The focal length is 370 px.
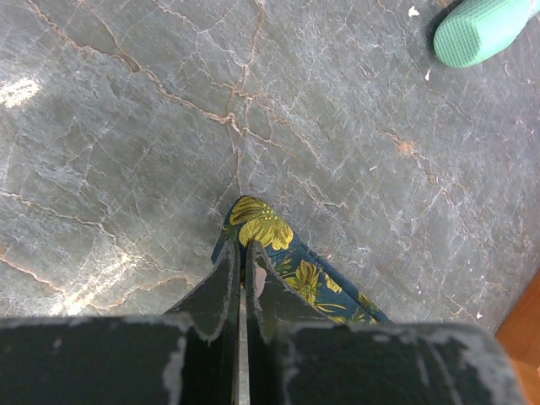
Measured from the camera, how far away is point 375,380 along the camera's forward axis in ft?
0.10

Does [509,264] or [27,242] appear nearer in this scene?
[27,242]

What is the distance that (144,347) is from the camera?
1.23 inches

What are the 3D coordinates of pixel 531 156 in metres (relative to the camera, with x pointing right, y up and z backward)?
(0.272, 0.048, -0.392)

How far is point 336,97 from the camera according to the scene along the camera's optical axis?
24.2 centimetres

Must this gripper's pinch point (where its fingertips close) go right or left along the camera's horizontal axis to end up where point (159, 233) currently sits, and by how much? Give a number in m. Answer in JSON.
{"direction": "left", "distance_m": 0.050}

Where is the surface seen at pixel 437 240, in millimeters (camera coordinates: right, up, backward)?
(149, -34, -334)

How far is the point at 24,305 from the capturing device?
0.17 meters

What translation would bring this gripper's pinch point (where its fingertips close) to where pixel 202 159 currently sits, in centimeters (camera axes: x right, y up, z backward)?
(-2.7, 4.3, -5.2)

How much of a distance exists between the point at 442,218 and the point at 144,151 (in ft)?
0.87

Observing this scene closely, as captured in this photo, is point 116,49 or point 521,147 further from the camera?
point 521,147

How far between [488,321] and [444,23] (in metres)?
0.32

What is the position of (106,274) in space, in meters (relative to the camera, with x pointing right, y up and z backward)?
(-0.085, -0.038, -0.185)

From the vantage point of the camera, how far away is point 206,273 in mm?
216

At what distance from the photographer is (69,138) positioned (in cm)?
16.4

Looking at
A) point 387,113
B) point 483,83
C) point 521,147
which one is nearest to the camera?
point 387,113

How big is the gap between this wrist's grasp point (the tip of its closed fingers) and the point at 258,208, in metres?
0.02

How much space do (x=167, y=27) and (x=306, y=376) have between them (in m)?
0.19

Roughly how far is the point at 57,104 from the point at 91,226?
6.0 centimetres

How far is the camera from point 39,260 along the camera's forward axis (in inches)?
6.55

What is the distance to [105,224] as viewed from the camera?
0.588 ft

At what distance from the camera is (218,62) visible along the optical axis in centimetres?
19.5

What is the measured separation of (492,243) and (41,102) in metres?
0.41

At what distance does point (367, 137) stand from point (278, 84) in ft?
0.27

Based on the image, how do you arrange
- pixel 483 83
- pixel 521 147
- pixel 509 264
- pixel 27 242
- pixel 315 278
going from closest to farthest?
pixel 27 242 < pixel 315 278 < pixel 483 83 < pixel 521 147 < pixel 509 264

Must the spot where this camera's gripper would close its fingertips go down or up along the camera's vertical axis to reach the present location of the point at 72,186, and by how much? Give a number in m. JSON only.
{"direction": "up", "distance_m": 0.026}

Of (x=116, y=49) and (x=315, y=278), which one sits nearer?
(x=116, y=49)
